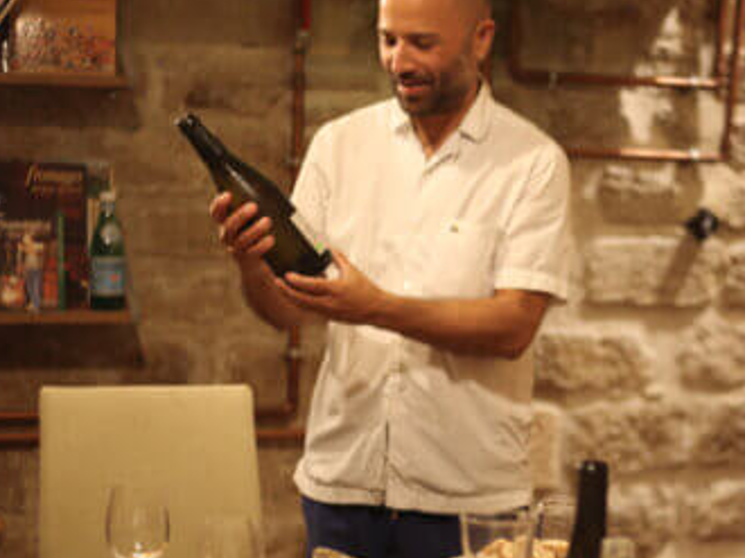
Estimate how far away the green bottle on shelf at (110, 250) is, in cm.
413.3
